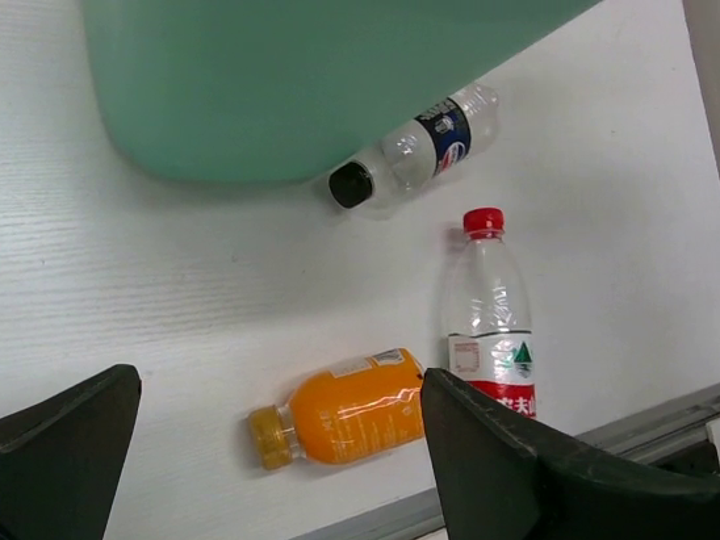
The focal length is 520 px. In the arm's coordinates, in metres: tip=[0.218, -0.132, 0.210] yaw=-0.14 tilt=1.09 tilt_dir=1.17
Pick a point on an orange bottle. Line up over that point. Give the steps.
Orange bottle: pixel (354, 410)
Going straight down, the gripper lands at: (150, 385)
Gap right in the picture ≈ 0.112 m
Gap up in the picture ≈ -0.014 m
Picture right, in the arm's axes = (cos(yaw), sin(yaw)) = (cos(-0.14), sin(-0.14)) = (0.990, -0.140)
Picture up, in the arm's axes = (-sin(yaw), cos(yaw)) = (0.140, 0.990)
Move = gap right × picture right + gap up × picture up = 0.112 × (0.990, -0.140) + (-0.014) × (0.140, 0.990) = (0.109, -0.030) m
Goal = tip + move = (0.218, -0.132) + (0.109, -0.030) = (0.327, -0.162) m
Distance to move = √(0.109² + (-0.030)²) = 0.113 m
Lined up already (within 0.02 m)? 0.113 ≥ 0.02, so no
